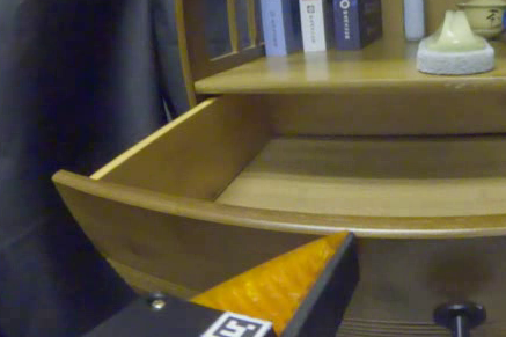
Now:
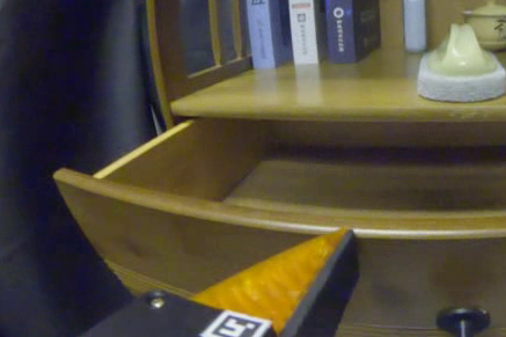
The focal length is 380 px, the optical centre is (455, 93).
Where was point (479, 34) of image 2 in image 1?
[472, 21]
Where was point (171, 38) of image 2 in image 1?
[196, 24]
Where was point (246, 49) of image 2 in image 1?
[259, 37]
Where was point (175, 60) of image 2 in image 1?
[198, 46]
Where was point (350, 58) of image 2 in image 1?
[355, 45]
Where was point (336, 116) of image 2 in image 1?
[346, 88]
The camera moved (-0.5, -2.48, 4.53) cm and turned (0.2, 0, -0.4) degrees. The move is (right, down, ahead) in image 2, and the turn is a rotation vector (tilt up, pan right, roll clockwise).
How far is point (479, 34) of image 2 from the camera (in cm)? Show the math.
Match in image 1: (472, 21)
Lens distortion: too large to triangulate
Depth by eye ≈ 51.1 cm
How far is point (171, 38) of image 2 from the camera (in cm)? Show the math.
Match in image 1: (196, 24)
Lens distortion: too large to triangulate
Depth by eye ≈ 28.1 cm
